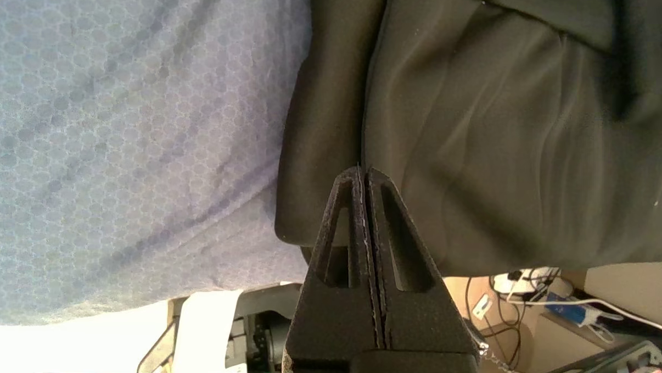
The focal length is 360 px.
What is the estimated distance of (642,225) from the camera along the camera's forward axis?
356 millimetres

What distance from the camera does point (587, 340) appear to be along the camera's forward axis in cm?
123.0

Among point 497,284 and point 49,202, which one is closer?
point 49,202

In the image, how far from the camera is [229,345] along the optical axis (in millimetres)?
661

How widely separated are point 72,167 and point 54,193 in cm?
1.7

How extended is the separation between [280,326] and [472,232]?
0.534 m

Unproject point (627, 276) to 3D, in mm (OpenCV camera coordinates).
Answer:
(995, 302, 1180)

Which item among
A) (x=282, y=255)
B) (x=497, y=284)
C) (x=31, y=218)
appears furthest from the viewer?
(x=497, y=284)

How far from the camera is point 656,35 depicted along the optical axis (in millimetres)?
287

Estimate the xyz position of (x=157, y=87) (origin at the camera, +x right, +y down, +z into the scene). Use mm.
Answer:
(-93, -53, 192)

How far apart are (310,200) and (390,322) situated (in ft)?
0.407

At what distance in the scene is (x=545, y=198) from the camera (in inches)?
12.01

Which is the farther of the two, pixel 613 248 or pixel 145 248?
pixel 613 248

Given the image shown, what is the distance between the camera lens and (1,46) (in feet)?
0.565

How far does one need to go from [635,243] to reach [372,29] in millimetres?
364

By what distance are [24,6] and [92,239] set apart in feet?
0.398

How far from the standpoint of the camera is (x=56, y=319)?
0.223 metres

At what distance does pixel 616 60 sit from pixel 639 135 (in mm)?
79

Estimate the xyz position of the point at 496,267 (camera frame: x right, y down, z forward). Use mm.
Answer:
(155, 76, 332)

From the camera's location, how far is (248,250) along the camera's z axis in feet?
0.816

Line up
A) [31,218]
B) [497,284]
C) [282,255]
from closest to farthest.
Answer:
[31,218], [282,255], [497,284]

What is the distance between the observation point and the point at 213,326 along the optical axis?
621mm

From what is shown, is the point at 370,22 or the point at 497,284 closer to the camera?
the point at 370,22
